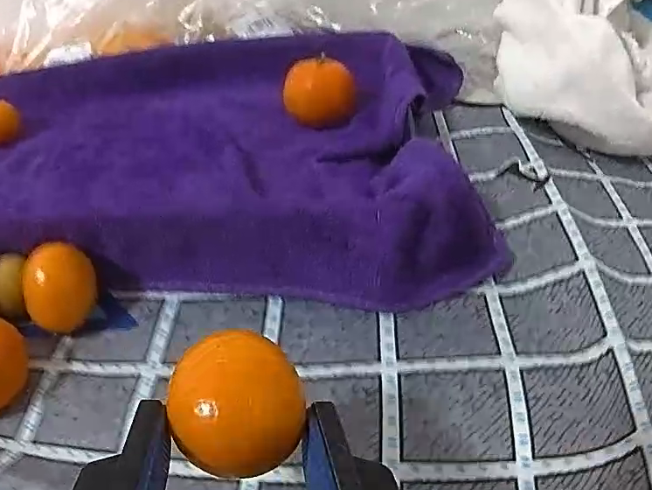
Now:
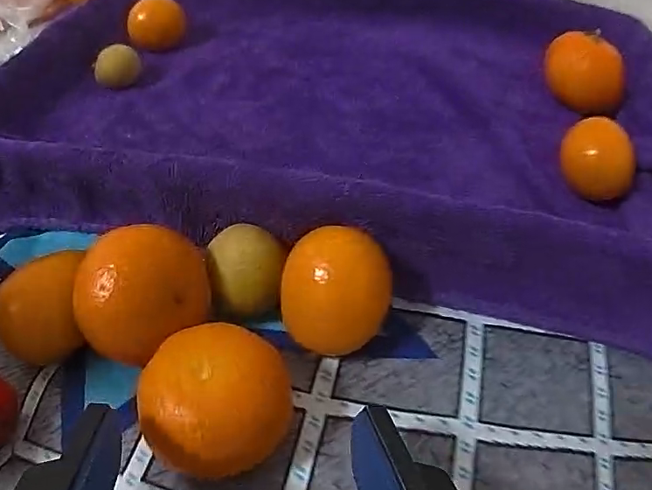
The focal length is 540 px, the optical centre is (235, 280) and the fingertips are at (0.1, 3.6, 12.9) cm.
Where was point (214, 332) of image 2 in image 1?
out of view
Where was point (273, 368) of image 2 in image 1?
[10, 342]
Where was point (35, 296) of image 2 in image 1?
out of view
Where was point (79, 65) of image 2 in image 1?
out of view
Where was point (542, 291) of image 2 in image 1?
[220, 265]
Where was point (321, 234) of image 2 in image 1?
[40, 249]
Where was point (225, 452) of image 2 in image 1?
out of view
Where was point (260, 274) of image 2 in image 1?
[14, 284]
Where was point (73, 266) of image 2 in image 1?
out of view
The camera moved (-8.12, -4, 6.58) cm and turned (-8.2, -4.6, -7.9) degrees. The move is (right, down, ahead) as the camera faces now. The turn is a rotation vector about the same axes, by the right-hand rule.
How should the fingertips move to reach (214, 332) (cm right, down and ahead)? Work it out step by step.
Match in image 1: out of view, so can't triangulate
Depth by eye: about 13.4 cm
Right of the camera = (x - centre x) * depth / focal length = (214 - 235) * 13.4 / 540 = -0.5 cm
Down from the camera = (y - centre y) * depth / focal length = (332 - 280) * 13.4 / 540 = 1.3 cm
From the fingertips = (right, down, depth) - fingertips = (-0.5, 1.3, 13.4) - (0.1, 3.6, 12.9) = (-0.6, -2.3, 0.5) cm
Between the fingers? no
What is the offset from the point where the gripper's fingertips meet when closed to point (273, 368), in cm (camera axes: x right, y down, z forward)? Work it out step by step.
Match in image 1: (10, 342)
Lens distortion: too large to triangulate
Depth by eye: about 13.0 cm
Right of the camera = (x - centre x) * depth / focal length = (273 - 235) * 13.0 / 540 = 0.9 cm
Down from the camera = (y - centre y) * depth / focal length = (368 - 280) * 13.0 / 540 = 2.1 cm
From the fingertips = (right, down, depth) - fingertips = (0.9, 2.1, 13.0) - (0.1, 3.6, 12.9) = (0.8, -1.5, 0.1) cm
Between the fingers? maybe
